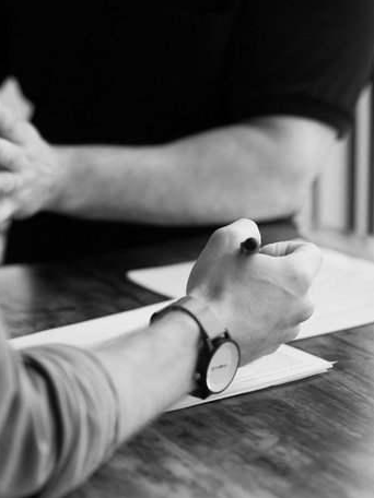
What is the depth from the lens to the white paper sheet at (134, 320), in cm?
118.2
